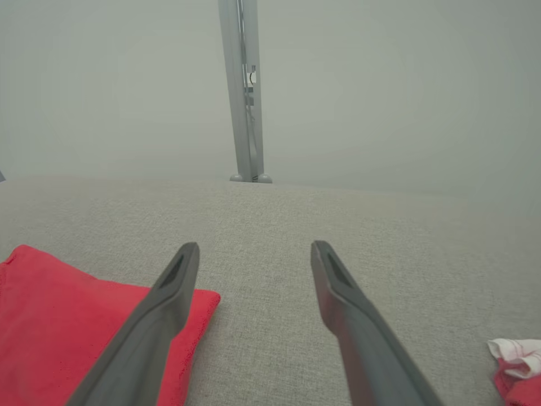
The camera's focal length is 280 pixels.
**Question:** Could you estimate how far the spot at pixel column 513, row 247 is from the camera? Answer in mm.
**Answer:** 313 mm

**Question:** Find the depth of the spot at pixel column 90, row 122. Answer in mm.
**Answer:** 798 mm

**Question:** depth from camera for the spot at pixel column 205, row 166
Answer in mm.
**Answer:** 797 mm

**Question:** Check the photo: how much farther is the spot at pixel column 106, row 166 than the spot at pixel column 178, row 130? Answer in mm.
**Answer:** 118 mm

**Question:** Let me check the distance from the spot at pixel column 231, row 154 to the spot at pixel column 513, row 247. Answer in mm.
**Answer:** 611 mm

